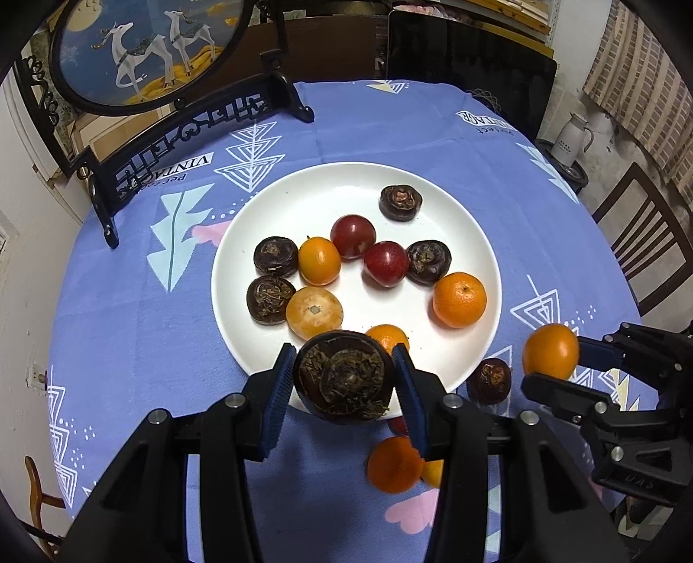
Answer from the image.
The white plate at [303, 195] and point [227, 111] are 9.9 inches apart.
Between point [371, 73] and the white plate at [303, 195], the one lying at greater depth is point [371, 73].
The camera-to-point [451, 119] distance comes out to 15.5 inches.
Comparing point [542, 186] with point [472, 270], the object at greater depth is point [542, 186].
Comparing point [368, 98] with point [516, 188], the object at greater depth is point [368, 98].
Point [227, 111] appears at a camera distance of 13.5 inches.
